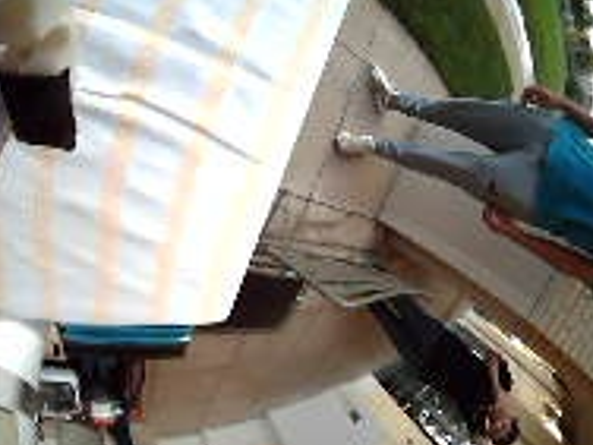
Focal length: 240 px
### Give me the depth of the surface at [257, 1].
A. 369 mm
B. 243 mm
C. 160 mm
C

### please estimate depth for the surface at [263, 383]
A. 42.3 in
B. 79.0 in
B

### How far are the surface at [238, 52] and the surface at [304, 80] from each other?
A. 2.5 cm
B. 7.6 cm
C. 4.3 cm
B

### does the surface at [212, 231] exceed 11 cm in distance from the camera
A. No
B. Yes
B

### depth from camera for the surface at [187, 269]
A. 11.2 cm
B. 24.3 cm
B

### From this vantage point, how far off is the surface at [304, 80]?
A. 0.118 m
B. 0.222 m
B

